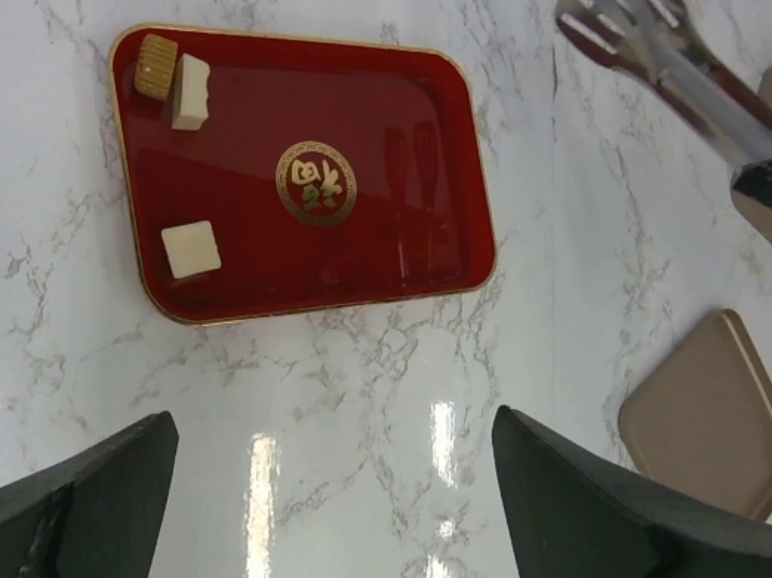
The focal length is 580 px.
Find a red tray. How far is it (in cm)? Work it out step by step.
Location: (390, 226)
Opposite edges: (287, 39), (321, 307)
Size in pixels = √((321 − 287)² + (307 − 39)²) = 270 px
Real size ≈ 16.6 cm
Depth = focal length × real size ÷ size in pixels = 580 × 16.6 ÷ 270 = 35.7 cm
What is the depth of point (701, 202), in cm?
53.7
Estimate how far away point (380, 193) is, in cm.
38.9
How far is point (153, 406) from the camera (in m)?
0.320
